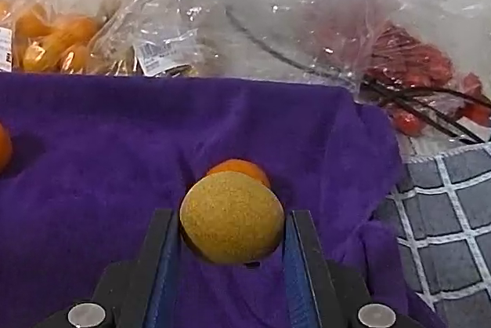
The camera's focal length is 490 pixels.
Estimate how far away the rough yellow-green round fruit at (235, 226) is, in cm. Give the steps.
True size ≈ 2.5 cm
Edges: (206, 173), (255, 262)
Size in the image = √((255 - 206)² + (262 - 173)²) = 102 px
Distance = focal length · true size / size in the image = 490 · 2.5 / 102 = 12.0 cm
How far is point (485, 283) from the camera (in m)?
0.240
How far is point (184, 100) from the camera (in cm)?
34.2
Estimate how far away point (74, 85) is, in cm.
34.6
